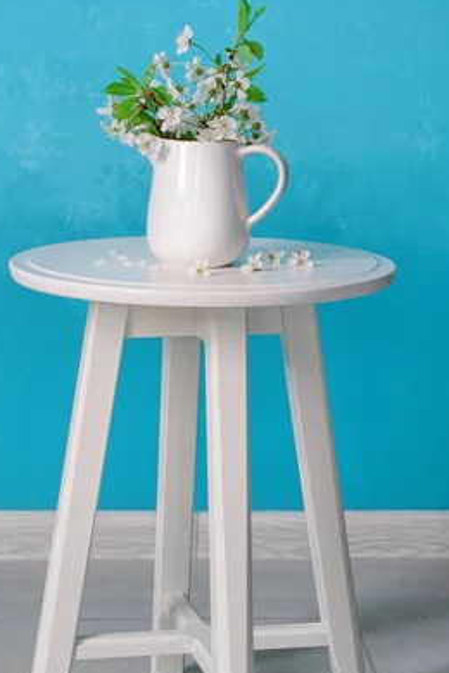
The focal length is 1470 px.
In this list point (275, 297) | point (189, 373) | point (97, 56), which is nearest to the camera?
point (275, 297)

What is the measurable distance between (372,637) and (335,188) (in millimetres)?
787

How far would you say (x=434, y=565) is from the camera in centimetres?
267

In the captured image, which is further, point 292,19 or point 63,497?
point 292,19

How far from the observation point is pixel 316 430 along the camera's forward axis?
1891mm

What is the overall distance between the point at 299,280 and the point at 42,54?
0.99 m

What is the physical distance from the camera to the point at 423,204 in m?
2.61

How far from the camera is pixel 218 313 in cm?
174

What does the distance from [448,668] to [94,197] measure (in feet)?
3.28

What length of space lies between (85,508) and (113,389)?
0.15 m

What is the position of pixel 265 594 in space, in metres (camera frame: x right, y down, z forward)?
(0.07, 0.44, 2.50)

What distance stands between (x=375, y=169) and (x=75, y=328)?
0.60 m

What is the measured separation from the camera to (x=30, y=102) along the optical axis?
2.54 meters

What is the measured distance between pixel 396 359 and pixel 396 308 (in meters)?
0.09

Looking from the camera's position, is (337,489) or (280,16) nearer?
(337,489)

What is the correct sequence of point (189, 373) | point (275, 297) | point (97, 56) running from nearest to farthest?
point (275, 297) → point (189, 373) → point (97, 56)

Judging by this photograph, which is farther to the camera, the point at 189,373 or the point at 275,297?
the point at 189,373

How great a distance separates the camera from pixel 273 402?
2651 millimetres

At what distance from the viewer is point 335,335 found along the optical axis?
8.65 ft

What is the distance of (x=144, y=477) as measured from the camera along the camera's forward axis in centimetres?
266

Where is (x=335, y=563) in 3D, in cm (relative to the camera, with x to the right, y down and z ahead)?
(15, 30, 192)

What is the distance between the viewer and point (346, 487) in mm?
2671

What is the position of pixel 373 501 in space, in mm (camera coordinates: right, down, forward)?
(271, 299, 2678)
